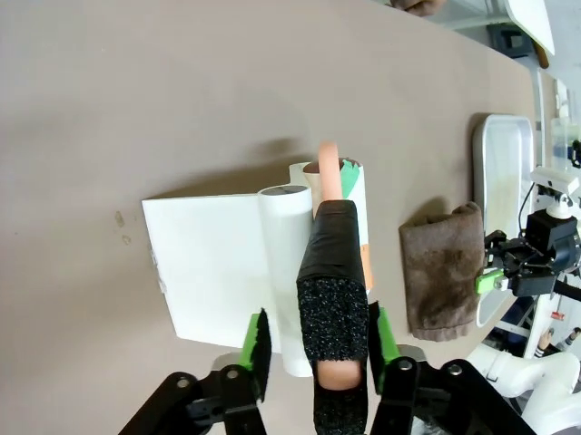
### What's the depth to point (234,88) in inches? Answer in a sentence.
It's about 8.7 inches away.

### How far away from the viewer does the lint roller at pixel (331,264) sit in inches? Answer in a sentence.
It's about 4.0 inches away.

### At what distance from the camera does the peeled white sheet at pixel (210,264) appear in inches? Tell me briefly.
About 7.5 inches.

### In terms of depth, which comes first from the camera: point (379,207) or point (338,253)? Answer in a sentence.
Point (338,253) is closer.

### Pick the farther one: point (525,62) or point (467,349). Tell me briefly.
Probably point (525,62).

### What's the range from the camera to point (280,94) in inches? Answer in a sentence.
It's 9.5 inches away.

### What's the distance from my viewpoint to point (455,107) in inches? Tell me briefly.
15.3 inches from the camera.

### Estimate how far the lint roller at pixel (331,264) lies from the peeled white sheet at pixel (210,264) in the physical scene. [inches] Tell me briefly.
Roughly 4.3 inches.

